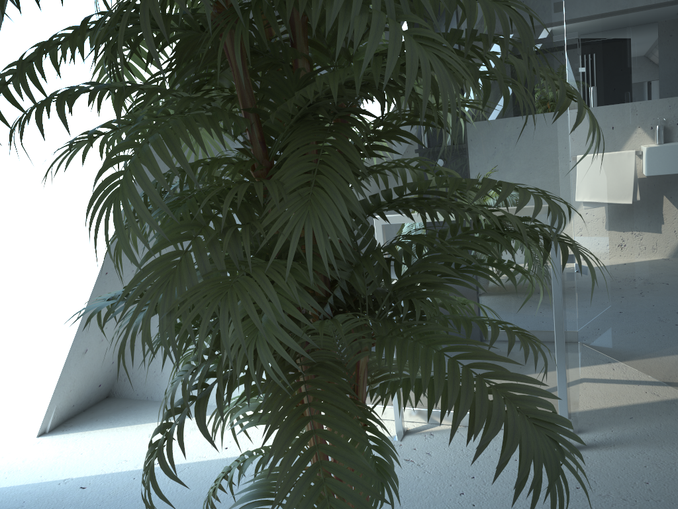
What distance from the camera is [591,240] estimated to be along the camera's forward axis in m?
2.81

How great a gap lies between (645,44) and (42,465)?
2928 mm

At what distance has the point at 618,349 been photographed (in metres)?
2.73

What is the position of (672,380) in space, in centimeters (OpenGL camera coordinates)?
(137, -52, -242)

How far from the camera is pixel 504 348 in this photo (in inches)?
85.8

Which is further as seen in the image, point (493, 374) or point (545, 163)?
point (545, 163)

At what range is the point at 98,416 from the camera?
281cm

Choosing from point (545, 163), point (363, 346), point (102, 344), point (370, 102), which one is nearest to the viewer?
point (363, 346)

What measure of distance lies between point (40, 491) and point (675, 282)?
2.56m

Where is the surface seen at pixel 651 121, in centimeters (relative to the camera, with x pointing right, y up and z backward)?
(124, 53, -233)

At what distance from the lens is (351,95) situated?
0.91 metres

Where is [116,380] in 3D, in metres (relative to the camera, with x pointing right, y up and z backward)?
(-1.14, -0.64, -3.00)

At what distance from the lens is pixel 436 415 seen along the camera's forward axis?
91.9 inches

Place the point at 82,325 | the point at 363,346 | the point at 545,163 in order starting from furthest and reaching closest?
1. the point at 82,325
2. the point at 545,163
3. the point at 363,346

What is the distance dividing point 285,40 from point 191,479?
5.55ft

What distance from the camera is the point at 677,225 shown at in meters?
2.27

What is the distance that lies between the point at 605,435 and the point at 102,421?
7.09 feet

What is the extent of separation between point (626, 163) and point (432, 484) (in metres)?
1.57

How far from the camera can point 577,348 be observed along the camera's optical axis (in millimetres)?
2963

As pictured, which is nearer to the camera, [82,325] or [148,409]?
[82,325]

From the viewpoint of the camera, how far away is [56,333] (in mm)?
2458

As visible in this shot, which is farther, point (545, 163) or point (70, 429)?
point (70, 429)

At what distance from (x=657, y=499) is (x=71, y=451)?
2.20 meters
